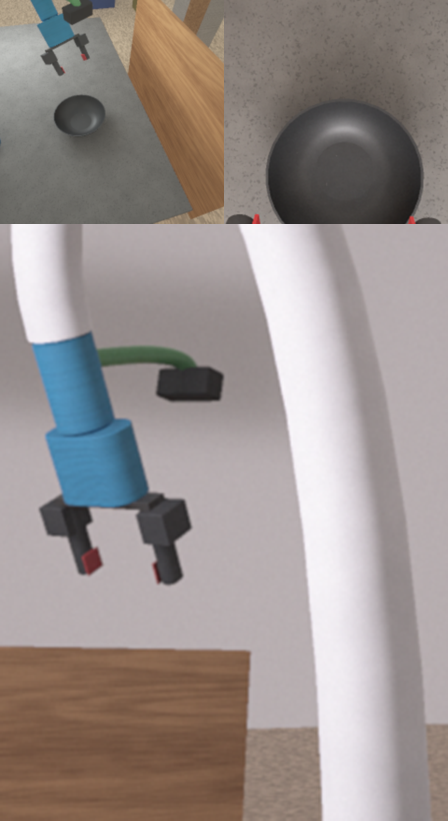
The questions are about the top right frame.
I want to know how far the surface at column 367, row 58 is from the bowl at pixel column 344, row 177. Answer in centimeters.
approx. 15.9 centimeters
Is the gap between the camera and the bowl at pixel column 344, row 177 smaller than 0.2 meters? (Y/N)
N
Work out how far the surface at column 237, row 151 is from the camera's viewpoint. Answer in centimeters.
approx. 42.1 centimeters
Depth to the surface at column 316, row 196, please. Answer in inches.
approx. 16.1 inches
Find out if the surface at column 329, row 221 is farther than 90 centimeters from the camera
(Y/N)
N
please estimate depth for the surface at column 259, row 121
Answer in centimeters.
approx. 42.0 centimeters
